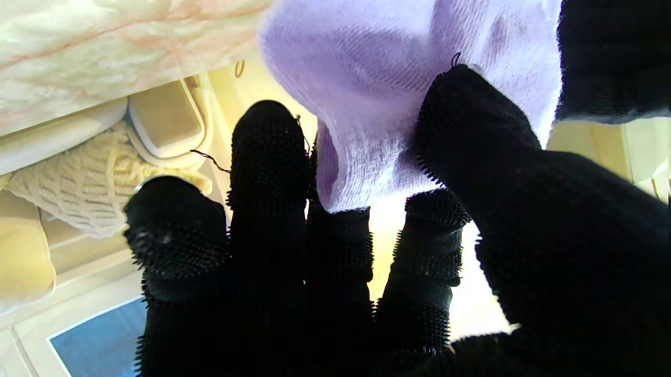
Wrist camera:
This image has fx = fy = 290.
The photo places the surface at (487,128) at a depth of 0.069 metres.
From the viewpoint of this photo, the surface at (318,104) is 0.091 metres away.
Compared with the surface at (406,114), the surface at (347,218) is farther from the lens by 0.024 metres.
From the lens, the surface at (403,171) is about 0.097 metres away.
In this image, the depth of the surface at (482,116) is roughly 0.071 metres.
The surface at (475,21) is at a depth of 0.100 metres.
